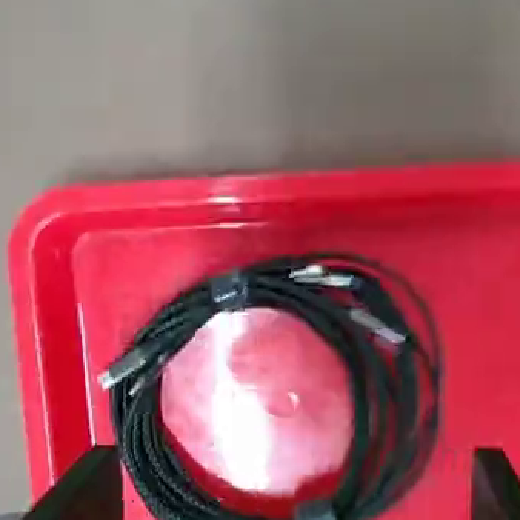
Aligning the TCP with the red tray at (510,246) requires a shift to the right.
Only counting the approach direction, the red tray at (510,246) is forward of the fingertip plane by 21.8 centimetres.
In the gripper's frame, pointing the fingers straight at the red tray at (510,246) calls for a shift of 11.3 centimetres to the right and 3.3 centimetres up.
